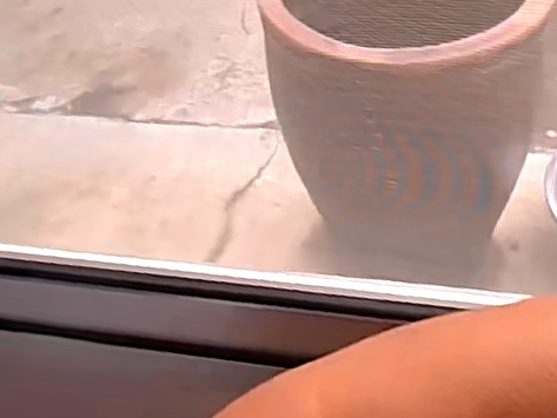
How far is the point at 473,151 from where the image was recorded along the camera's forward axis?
121.6 centimetres

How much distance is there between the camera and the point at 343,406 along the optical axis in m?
0.204

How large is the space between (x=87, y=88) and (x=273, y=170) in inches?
29.20

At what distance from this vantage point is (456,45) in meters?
0.905

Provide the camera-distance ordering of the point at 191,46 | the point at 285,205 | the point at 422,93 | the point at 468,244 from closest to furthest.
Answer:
the point at 422,93
the point at 468,244
the point at 285,205
the point at 191,46

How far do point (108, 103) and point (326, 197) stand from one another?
1035 mm

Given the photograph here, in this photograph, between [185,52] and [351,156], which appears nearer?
[351,156]

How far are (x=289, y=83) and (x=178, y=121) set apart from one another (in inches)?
34.24

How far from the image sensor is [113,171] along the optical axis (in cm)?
179.0

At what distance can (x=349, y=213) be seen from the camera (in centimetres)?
129.6

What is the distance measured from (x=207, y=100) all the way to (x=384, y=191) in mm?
831

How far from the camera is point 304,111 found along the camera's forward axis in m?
1.177

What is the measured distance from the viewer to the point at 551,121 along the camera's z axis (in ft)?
5.781

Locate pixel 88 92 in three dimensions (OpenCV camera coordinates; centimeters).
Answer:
(-56.2, -35.0, 209.5)

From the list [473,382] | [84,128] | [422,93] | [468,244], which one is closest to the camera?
[473,382]

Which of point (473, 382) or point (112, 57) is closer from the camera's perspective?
point (473, 382)

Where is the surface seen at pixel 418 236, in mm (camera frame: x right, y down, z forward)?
(268, 52, 1305)

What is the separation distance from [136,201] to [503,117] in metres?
0.931

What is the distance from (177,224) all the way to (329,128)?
0.596m

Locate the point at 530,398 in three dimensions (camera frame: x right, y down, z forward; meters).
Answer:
(0.070, 0.052, 0.189)

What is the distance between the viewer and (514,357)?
7.72 inches

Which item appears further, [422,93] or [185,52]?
[185,52]

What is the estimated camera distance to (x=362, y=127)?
1210 millimetres
